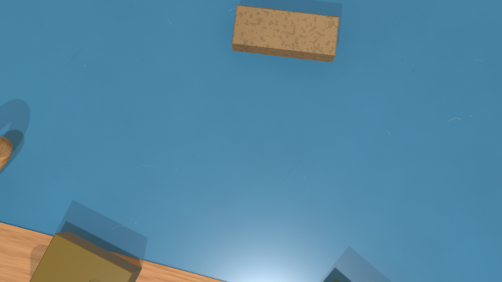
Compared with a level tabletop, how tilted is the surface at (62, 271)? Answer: 0 deg
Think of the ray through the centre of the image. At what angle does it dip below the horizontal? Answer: 83 deg
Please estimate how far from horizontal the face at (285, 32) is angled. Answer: 0 deg
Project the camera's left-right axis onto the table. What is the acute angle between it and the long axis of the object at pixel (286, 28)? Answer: 7 deg
